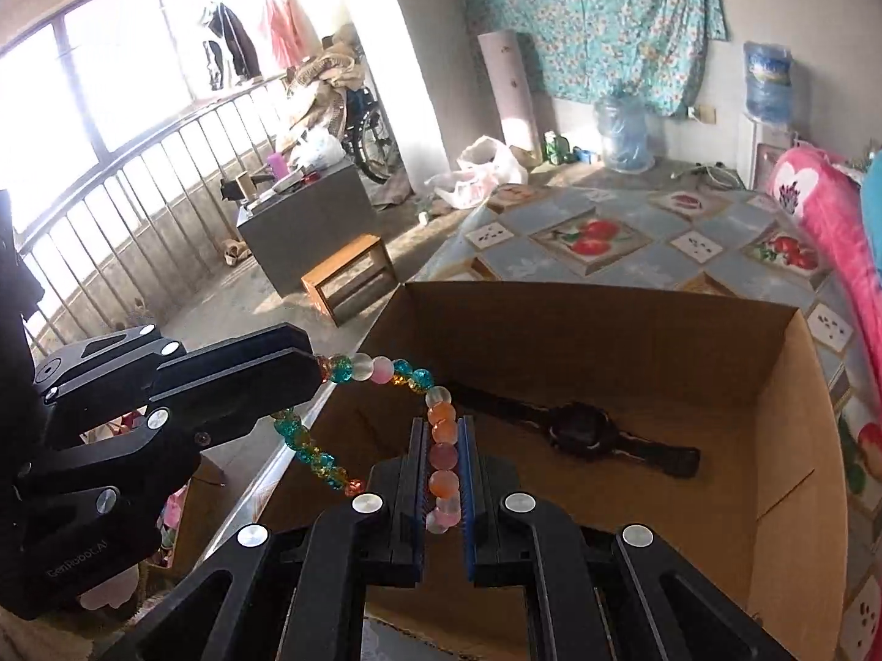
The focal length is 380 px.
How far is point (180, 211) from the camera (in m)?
1.897
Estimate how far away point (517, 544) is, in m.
0.066
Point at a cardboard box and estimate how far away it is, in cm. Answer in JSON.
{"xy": [725, 376], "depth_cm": 21.9}
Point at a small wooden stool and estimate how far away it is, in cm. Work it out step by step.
Location: (368, 244)
Edges: (314, 304), (387, 252)
Size in the image = √((387 − 314)² + (304 − 252)²) = 90 px
Physical size ≈ 31.7 cm
Depth = focal length × physical size / size in the image = 380 × 31.7 / 90 = 133.8 cm
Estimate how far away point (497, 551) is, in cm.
6.5
